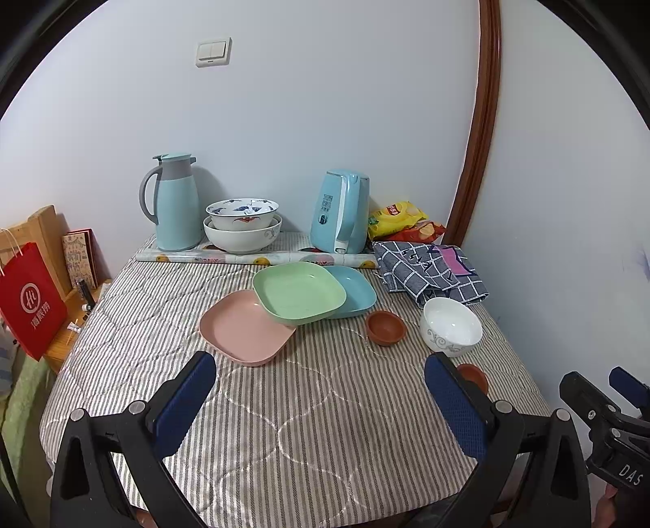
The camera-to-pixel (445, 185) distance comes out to 71.4 centimetres.
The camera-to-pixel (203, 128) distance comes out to 51.9 centimetres.
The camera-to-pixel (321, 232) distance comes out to 60.8 centimetres.
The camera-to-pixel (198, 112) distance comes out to 49.0 centimetres.
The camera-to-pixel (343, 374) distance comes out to 35.5 centimetres.
